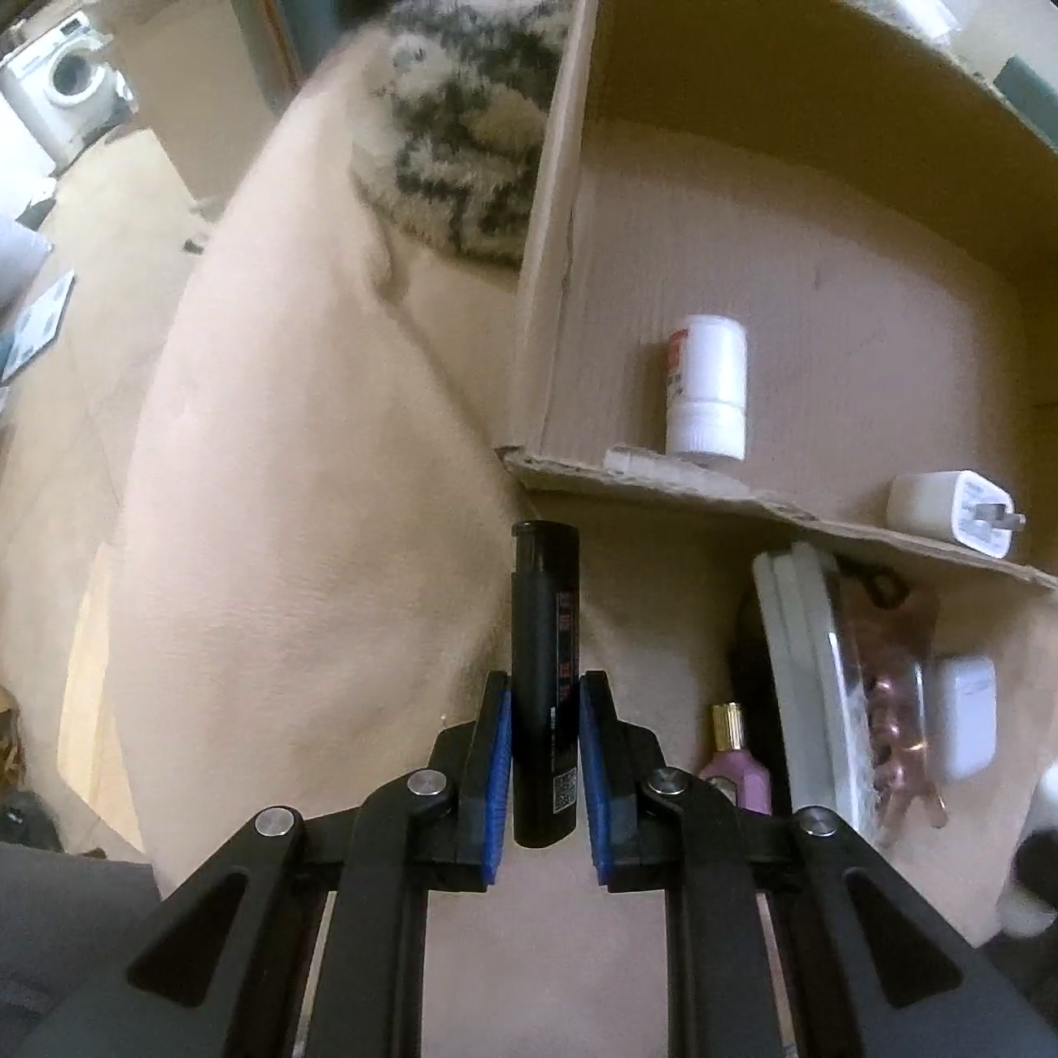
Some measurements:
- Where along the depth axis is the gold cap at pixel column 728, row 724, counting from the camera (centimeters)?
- 14.3 cm
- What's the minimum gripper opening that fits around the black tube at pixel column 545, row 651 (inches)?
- 0.6 in
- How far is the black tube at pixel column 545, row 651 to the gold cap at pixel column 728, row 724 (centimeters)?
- 7.4 cm
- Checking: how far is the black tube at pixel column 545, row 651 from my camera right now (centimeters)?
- 10.8 cm
